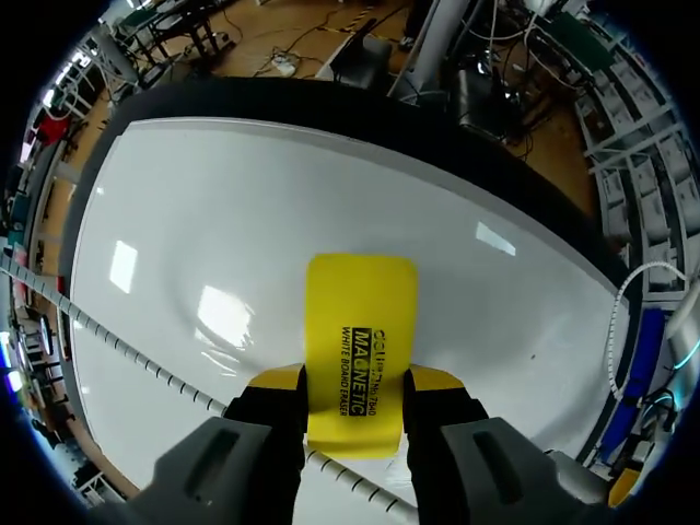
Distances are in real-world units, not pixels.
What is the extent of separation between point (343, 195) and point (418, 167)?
6.1 centimetres

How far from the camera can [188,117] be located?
0.152 m

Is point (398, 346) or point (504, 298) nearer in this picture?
point (398, 346)

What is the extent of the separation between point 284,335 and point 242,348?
35 millimetres

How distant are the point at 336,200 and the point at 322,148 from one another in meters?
0.046

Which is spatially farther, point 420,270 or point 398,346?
point 420,270

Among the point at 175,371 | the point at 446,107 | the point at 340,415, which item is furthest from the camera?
the point at 446,107

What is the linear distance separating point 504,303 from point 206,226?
0.240m

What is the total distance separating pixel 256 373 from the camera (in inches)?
5.54

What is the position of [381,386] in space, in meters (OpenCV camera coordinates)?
(0.012, 0.054, 0.094)

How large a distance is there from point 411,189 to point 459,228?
0.149 feet

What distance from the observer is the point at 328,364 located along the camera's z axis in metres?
0.094

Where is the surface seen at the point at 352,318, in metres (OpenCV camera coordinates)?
(-0.001, 0.022, 0.096)

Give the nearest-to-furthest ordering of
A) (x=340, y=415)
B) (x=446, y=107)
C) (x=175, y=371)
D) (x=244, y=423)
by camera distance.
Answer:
(x=244, y=423), (x=340, y=415), (x=175, y=371), (x=446, y=107)

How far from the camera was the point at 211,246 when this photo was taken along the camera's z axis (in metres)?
0.145

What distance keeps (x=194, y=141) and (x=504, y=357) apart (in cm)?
33.4

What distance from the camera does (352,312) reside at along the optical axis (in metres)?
0.096

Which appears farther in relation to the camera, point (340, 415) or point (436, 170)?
point (436, 170)

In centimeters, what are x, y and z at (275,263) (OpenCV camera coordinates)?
(-5.4, -0.3, 14.8)

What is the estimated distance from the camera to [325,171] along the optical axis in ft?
0.506

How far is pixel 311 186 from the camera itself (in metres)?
0.153

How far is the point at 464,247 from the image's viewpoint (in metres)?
0.156

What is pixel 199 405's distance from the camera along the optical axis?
0.133 meters
